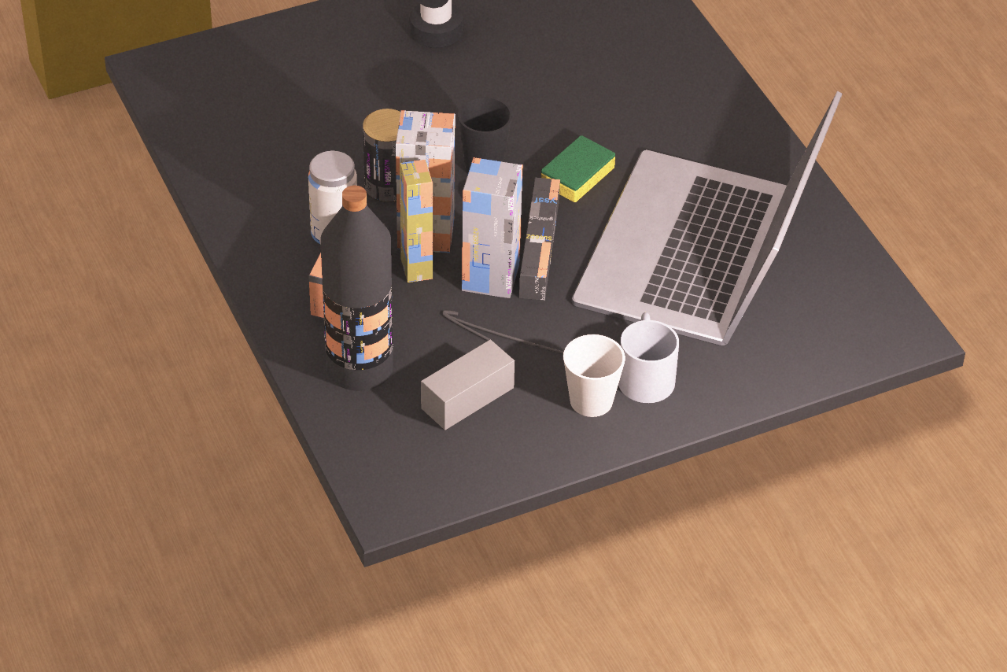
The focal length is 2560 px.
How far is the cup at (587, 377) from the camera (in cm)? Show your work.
Physical span: about 10.3 cm
Opposite edges: (578, 412), (600, 335)
Span in pixels = sqrt((600 - 578)^2 + (412 - 335)^2) = 80 px
Distance from the camera = focal length * physical span / span in pixels = 2560 * 10.3 / 80 = 329.6 cm
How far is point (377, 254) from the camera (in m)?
3.173
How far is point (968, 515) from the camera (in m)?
4.233
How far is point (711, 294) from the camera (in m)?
3.451
